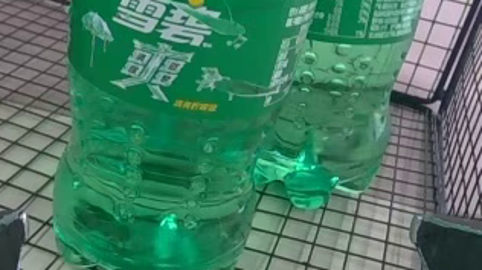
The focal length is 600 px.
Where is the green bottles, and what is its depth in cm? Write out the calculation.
Pixel: (192, 58)
Edge pixels: (69, 41), (298, 61)
Span in pixels = sqrt((298 - 69)**2 + (61 - 41)**2) = 230 px
Physical span ~ 6.4 cm
Distance = focal length * physical span / span in pixels = 600 * 6.4 / 230 = 16.7 cm
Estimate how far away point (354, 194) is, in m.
0.280
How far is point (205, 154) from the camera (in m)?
0.177
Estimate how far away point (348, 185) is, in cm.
26.4
